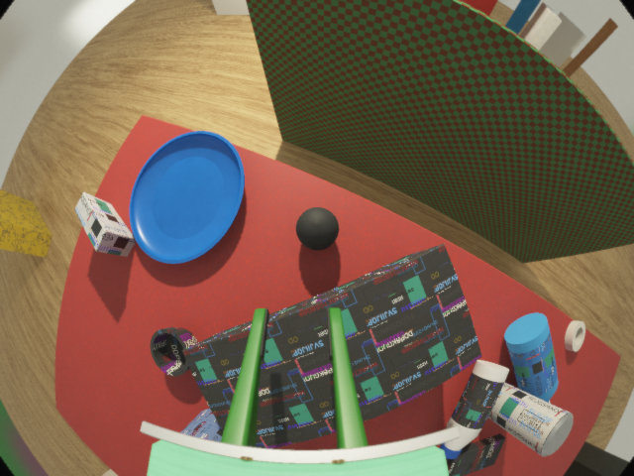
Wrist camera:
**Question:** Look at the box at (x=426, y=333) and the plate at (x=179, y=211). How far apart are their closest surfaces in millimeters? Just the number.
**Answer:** 84

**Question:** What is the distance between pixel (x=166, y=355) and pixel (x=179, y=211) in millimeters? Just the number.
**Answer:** 179

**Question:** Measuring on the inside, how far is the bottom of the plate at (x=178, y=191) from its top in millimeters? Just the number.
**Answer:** 16

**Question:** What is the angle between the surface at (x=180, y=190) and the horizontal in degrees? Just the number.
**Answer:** 0

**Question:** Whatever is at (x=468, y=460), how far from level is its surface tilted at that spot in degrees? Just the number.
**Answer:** 0

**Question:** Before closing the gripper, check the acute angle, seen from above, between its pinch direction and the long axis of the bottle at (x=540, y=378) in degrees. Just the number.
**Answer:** 63

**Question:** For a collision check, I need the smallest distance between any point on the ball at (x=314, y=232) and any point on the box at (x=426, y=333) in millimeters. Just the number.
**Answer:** 40

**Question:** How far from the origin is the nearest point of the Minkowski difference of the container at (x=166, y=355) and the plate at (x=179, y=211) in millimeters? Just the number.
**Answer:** 73

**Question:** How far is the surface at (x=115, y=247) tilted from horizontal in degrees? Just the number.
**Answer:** 90

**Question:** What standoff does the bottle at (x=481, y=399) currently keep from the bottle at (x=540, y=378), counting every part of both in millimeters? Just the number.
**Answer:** 15

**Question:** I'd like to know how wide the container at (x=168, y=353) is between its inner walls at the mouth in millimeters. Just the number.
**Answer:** 47

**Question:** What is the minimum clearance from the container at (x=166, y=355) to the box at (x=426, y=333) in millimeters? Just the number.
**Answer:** 35

